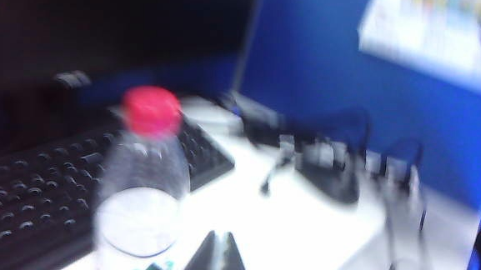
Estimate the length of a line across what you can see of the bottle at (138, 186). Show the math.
Physical span ≈ 5.7 cm
Edges: (102, 181), (187, 193)
Apparent span = sqrt((187 - 102)^2 + (193 - 181)^2) = 86 px
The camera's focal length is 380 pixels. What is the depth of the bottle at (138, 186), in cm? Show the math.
Depth = focal length * physical span / apparent span = 380 * 5.7 / 86 = 25.2 cm
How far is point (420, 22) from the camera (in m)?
0.68
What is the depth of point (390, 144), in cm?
75.2
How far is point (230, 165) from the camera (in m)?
0.55
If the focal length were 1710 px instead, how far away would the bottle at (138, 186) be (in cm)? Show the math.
Depth = focal length * physical span / apparent span = 1710 * 5.7 / 86 = 113.3 cm
